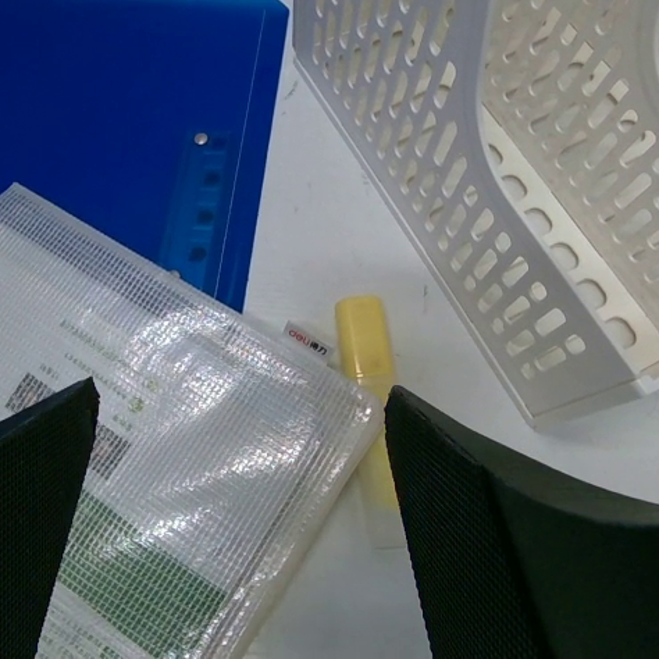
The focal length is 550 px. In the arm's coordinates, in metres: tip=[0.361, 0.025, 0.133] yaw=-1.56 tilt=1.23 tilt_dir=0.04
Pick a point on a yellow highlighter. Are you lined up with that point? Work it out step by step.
Yellow highlighter: at (362, 353)
Where the gripper would land if it went straight down: (260, 446)
Error right in the image ≈ 0.047 m
Error up in the image ≈ 0.044 m
Image right, in the arm's axes = (cos(yaw), sin(yaw)) = (cos(-1.56), sin(-1.56)) = (0.011, -1.000)
Image up, in the arm's axes = (-sin(yaw), cos(yaw)) = (1.000, 0.011)
Move = error right × image right + error up × image up = 0.047 × (0.011, -1.000) + 0.044 × (1.000, 0.011) = (0.045, -0.047) m
Target = tip + move = (0.361, 0.025) + (0.045, -0.047) = (0.406, -0.022) m
Distance to move = √(0.045² + (-0.047)²) = 0.065 m
Lined up (within 0.02 m)? 0.065 ≥ 0.02, so no
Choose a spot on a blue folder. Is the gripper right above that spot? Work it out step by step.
Blue folder: at (82, 146)
Where the gripper would land if it went straight down: (260, 446)
Error right in the image ≈ -0.106 m
Error up in the image ≈ 0.170 m
Image right, in the arm's axes = (cos(yaw), sin(yaw)) = (cos(-1.56), sin(-1.56)) = (0.011, -1.000)
Image up, in the arm's axes = (-sin(yaw), cos(yaw)) = (1.000, 0.011)
Move = error right × image right + error up × image up = -0.106 × (0.011, -1.000) + 0.170 × (1.000, 0.011) = (0.169, 0.108) m
Target = tip + move = (0.361, 0.025) + (0.169, 0.108) = (0.530, 0.133) m
Distance to move = √(0.169² + 0.108²) = 0.201 m
Lined up (within 0.02 m)? 0.201 ≥ 0.02, so no
